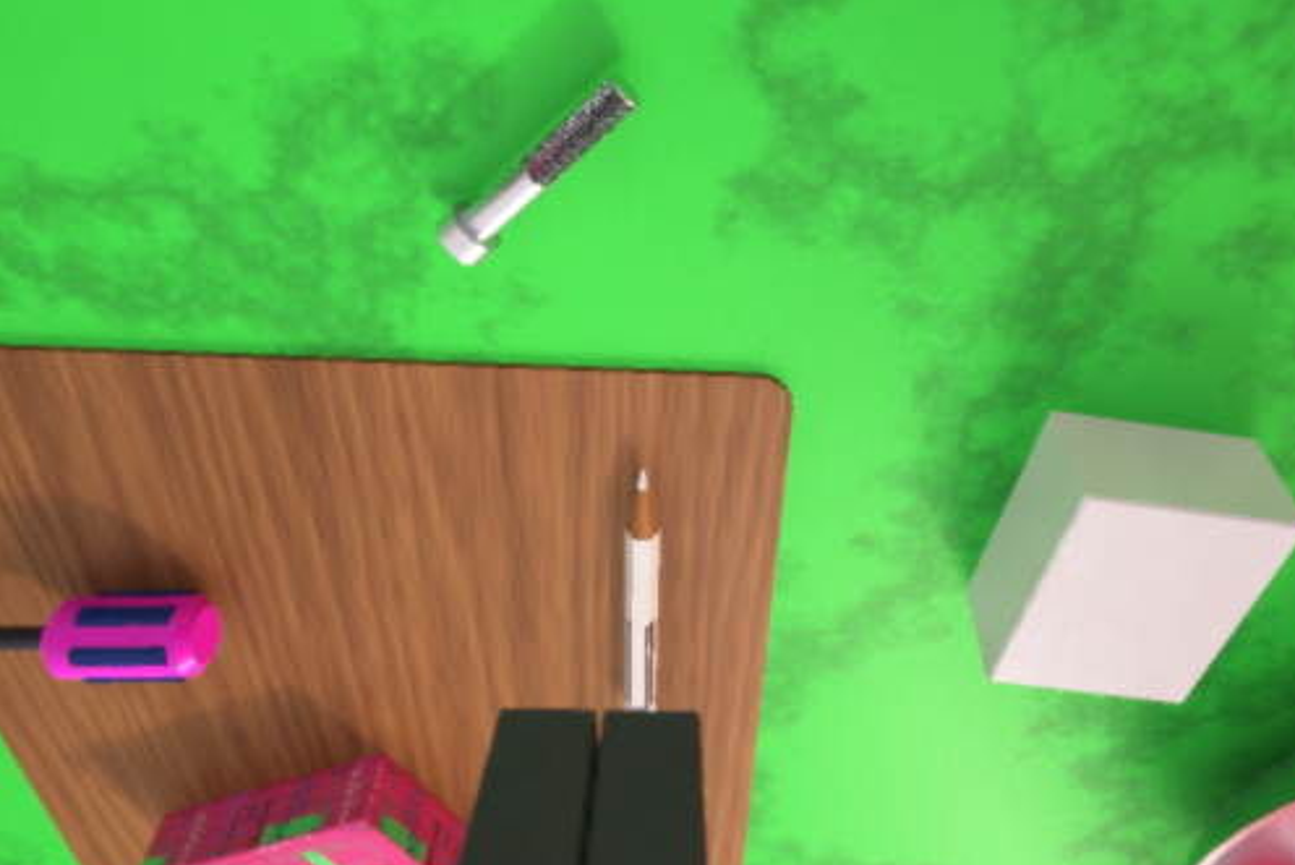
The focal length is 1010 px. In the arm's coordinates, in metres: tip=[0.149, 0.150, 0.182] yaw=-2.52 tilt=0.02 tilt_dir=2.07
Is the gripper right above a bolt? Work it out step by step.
Bolt: at (533, 173)
Where the gripper would land: (665, 169)
Offset right in the image ≈ -0.025 m
Offset up in the image ≈ 0.004 m
Image right, in the arm's axes = (cos(yaw), sin(yaw)) = (cos(-2.52), sin(-2.52)) = (-0.813, -0.582)
Image up, in the arm's axes = (-sin(yaw), cos(yaw)) = (0.582, -0.813)
Move = offset right * image right + offset up * image up = -0.025 * (-0.813, -0.582) + 0.004 * (0.582, -0.813) = (0.023, 0.011) m
Goal = tip + move = (0.149, 0.150) + (0.023, 0.011) = (0.172, 0.161) m
Length of the move = sqrt(0.023^2 + 0.011^2) = 0.025 m
Lined up (within 0.02 m)? 0.025 >= 0.02, so no
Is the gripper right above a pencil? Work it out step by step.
Pencil: at (640, 599)
Where the gripper would land: (665, 169)
Offset right in the image ≈ -0.007 m
Offset up in the image ≈ -0.122 m
Image right, in the arm's axes = (cos(yaw), sin(yaw)) = (cos(-2.52), sin(-2.52)) = (-0.813, -0.582)
Image up, in the arm's axes = (-sin(yaw), cos(yaw)) = (0.582, -0.813)
Move = offset right * image right + offset up * image up = -0.007 * (-0.813, -0.582) + (-0.122) * (0.582, -0.813) = (-0.065, 0.103) m
Goal = tip + move = (0.149, 0.150) + (-0.065, 0.103) = (0.084, 0.253) m
Length of the move = sqrt((-0.065)^2 + 0.103^2) = 0.122 m
Lined up (within 0.02 m)? 0.122 >= 0.02, so no
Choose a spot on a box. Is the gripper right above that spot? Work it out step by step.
Box: at (1129, 557)
Where the gripper would land: (665, 169)
Offset right in the image ≈ 0.105 m
Offset up in the image ≈ -0.080 m
Image right, in the arm's axes = (cos(yaw), sin(yaw)) = (cos(-2.52), sin(-2.52)) = (-0.813, -0.582)
Image up, in the arm's axes = (-sin(yaw), cos(yaw)) = (0.582, -0.813)
Move = offset right * image right + offset up * image up = 0.105 * (-0.813, -0.582) + (-0.080) * (0.582, -0.813) = (-0.132, 0.004) m
Goal = tip + move = (0.149, 0.150) + (-0.132, 0.004) = (0.017, 0.154) m
Length of the move = sqrt((-0.132)^2 + 0.004^2) = 0.132 m
Lined up (within 0.02 m)? 0.132 >= 0.02, so no
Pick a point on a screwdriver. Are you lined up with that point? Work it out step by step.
Screwdriver: at (110, 636)
Where the gripper would land: (665, 169)
Offset right in the image ≈ -0.144 m
Offset up in the image ≈ -0.128 m
Image right, in the arm's axes = (cos(yaw), sin(yaw)) = (cos(-2.52), sin(-2.52)) = (-0.813, -0.582)
Image up, in the arm's axes = (-sin(yaw), cos(yaw)) = (0.582, -0.813)
Move = offset right * image right + offset up * image up = -0.144 * (-0.813, -0.582) + (-0.128) * (0.582, -0.813) = (0.043, 0.188) m
Goal = tip + move = (0.149, 0.150) + (0.043, 0.188) = (0.192, 0.338) m
Length of the move = sqrt(0.043^2 + 0.188^2) = 0.193 m
Lined up (within 0.02 m)? 0.193 >= 0.02, so no
